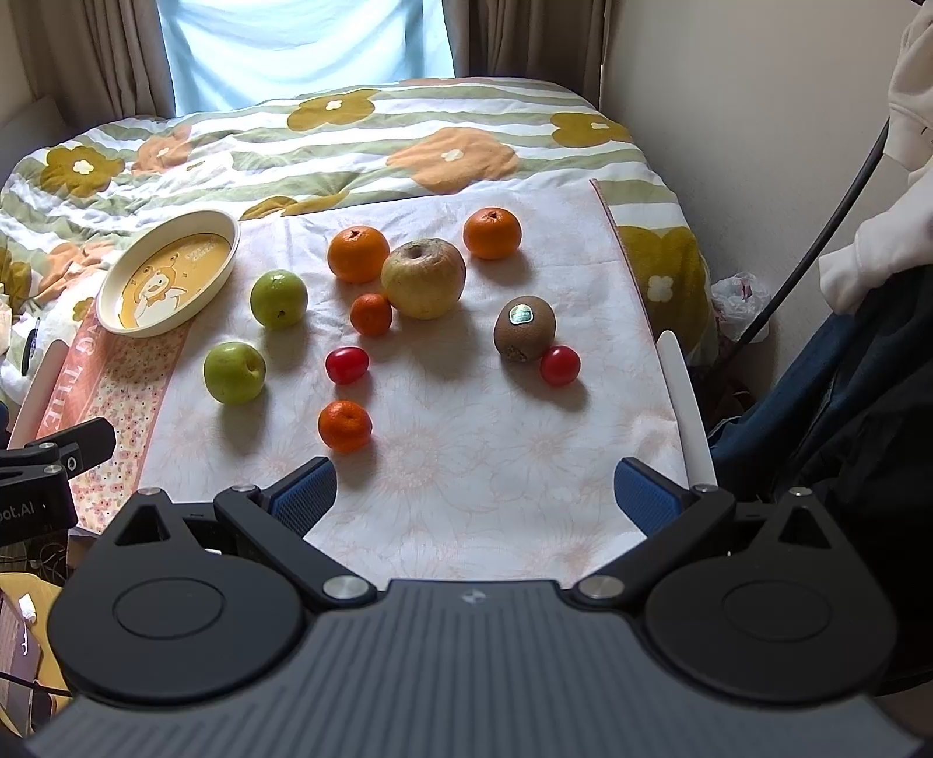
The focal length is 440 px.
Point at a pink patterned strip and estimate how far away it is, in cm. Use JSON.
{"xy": [115, 377], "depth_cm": 33.7}
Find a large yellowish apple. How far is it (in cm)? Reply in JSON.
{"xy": [425, 272], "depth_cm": 33.9}
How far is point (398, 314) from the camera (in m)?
0.385
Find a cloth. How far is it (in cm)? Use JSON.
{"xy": [484, 474], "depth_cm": 29.9}
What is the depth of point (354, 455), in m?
0.305
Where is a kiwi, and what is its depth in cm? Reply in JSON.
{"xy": [526, 325], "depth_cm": 33.5}
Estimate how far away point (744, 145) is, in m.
0.712
